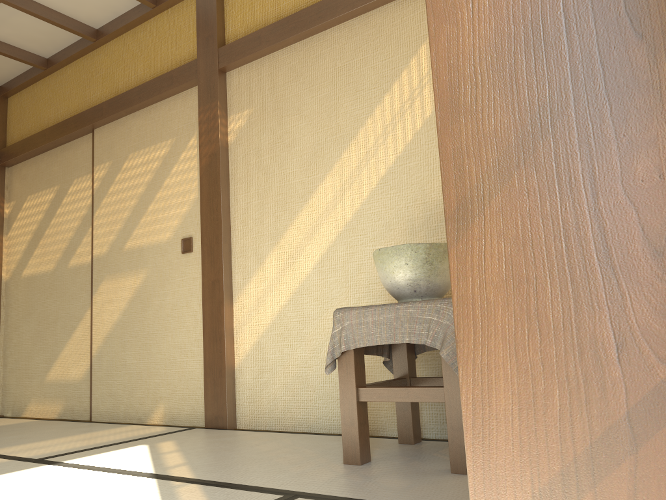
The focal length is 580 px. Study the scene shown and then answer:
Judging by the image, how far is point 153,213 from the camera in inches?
159

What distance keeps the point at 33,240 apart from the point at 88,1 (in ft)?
6.74

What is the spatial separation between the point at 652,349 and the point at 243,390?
3.19m

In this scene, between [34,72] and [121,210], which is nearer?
[121,210]

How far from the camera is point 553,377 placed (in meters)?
0.41

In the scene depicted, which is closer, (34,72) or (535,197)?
(535,197)

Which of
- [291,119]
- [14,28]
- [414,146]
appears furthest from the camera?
[14,28]

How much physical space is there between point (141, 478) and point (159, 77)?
2821 millimetres

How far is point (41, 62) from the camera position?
4896 mm

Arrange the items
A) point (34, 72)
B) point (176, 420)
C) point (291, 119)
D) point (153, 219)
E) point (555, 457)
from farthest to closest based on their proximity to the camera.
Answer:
point (34, 72) > point (153, 219) > point (176, 420) > point (291, 119) > point (555, 457)

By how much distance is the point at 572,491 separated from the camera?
40 centimetres

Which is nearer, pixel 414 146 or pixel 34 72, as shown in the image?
pixel 414 146

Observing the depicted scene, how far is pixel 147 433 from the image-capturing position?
132 inches

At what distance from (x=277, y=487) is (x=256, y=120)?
230cm

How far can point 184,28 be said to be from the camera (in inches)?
159

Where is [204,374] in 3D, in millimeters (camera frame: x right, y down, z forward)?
(-776, 752, 3482)

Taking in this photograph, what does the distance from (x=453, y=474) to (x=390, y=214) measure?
4.50 feet

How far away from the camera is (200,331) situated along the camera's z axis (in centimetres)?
365

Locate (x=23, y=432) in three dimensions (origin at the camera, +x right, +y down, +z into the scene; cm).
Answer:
(-199, 117, 370)

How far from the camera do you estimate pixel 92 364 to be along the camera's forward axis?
168 inches

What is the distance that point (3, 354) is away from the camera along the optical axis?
507 centimetres

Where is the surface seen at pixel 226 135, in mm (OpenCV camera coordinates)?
(-675, -725, 3663)

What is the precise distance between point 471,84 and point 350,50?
114 inches
